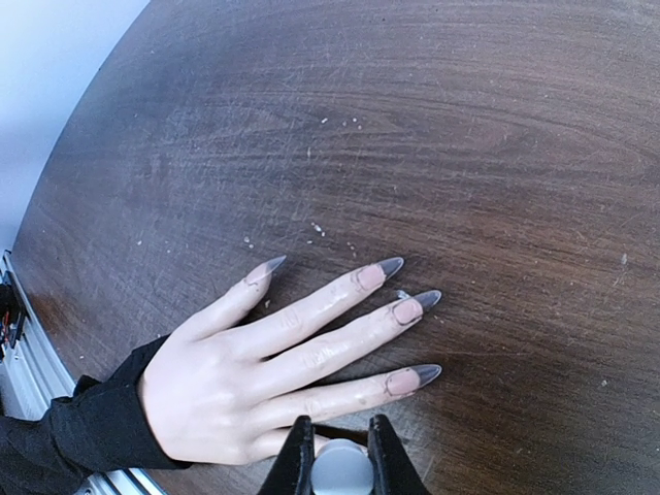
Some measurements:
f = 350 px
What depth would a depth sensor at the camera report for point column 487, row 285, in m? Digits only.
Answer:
0.145
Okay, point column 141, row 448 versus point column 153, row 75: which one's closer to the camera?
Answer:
point column 141, row 448
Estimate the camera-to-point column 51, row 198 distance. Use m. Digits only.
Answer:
0.429
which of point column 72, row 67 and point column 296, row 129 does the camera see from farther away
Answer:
point column 72, row 67
